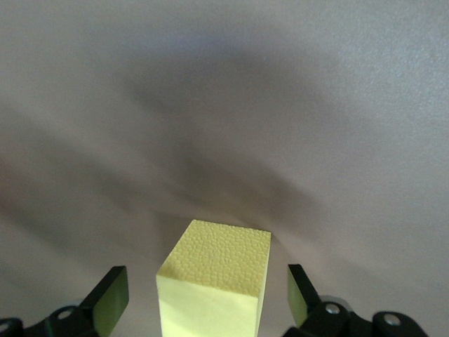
| end effector aim correction toward the yellow block @ (216, 281) (centimetres; use signs: + is right and up) | (+0.5, +0.0) |
